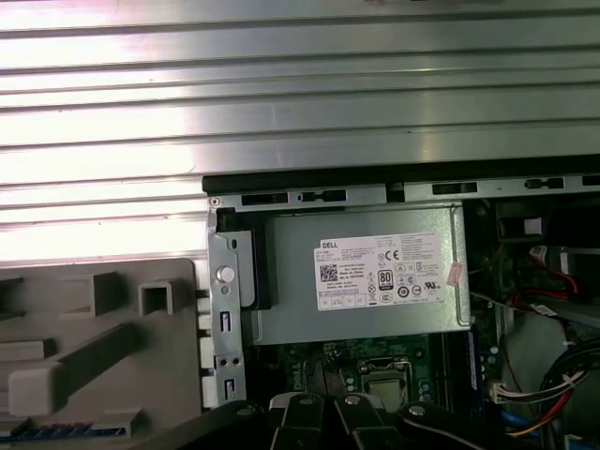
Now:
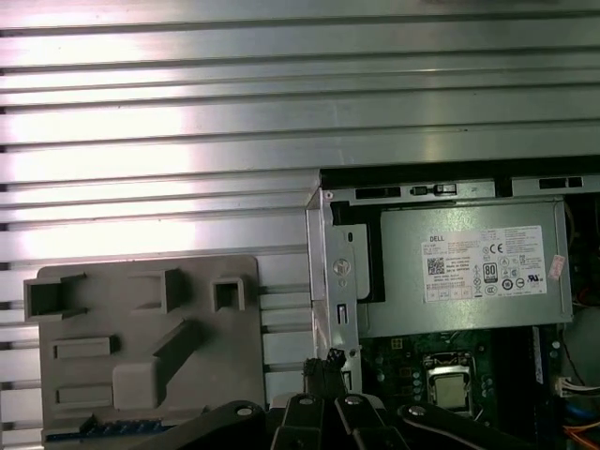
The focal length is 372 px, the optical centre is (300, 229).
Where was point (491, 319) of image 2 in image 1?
[387, 327]
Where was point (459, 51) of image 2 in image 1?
[401, 52]
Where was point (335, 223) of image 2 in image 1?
[218, 230]
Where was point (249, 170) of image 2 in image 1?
[187, 173]
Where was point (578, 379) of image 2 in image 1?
[516, 385]
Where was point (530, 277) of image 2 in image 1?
[427, 285]
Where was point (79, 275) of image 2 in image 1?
[16, 278]
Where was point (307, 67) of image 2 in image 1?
[245, 69]
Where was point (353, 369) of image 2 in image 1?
[237, 378]
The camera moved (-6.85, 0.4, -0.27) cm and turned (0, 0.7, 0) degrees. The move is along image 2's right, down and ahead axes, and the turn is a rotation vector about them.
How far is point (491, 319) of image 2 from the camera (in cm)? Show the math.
Same point in image 1: (387, 327)
Lens distortion: small
Corrected for the turn = (387, 327) rotated by (0, -0.7, 0) degrees = (382, 327)
Disparity in x = 382 - 491 = -109 px
Pixels from centre = 382 - 300 = 82 px
Depth = (focal length · move right - pixels from centre · move ahead) / disparity = (372 · (-6.85) - 82 · (-0.27)) / (-109) = (-2548.2 - (-22.14)) / (-109) = -2526.06 / (-109) = 23.2 cm
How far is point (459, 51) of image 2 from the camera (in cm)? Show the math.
Same point in image 1: (401, 52)
Lens distortion: small
Corrected for the turn = (401, 52) rotated by (0, -0.7, 0) degrees = (396, 53)
Disparity in x = 396 - 459 = -63 px
Pixels from centre = 396 - 300 = 96 px
Depth = (focal length · move right - pixels from centre · move ahead) / disparity = (372 · (-6.85) - 96 · (-0.27)) / (-63) = (-2548.2 - (-25.92)) / (-63) = -2522.28 / (-63) = 40.0 cm
